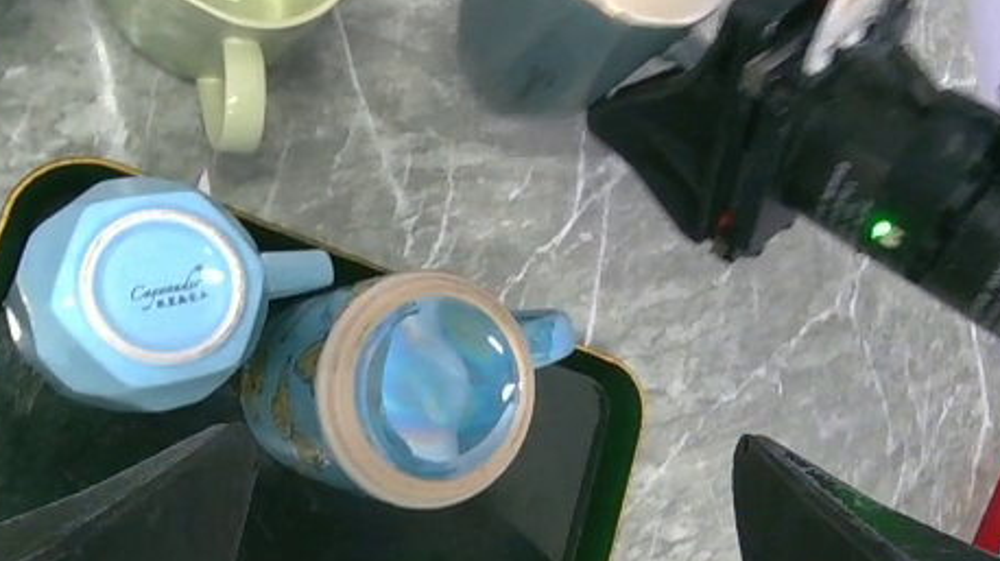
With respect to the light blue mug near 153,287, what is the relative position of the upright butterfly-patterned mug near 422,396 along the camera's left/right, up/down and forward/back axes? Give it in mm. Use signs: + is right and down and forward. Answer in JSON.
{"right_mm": 75, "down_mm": 35, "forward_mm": 44}
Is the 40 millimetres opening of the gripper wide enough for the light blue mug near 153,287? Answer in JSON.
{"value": false}
